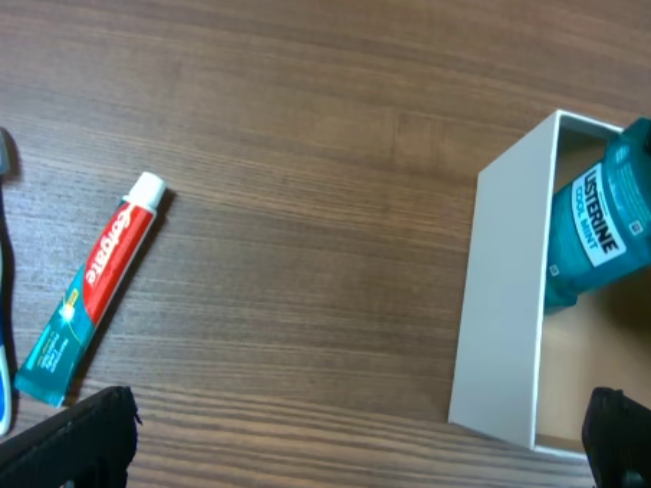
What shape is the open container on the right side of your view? It is a rectangular box with an open top.
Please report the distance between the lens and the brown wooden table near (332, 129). approx. 13.7 inches
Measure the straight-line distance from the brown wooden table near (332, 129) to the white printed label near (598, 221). approx. 7.6 inches
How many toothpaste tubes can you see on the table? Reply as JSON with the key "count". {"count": 1}
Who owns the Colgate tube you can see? I can't tell from the photo who owns it.
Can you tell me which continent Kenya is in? Kenya is in Africa.
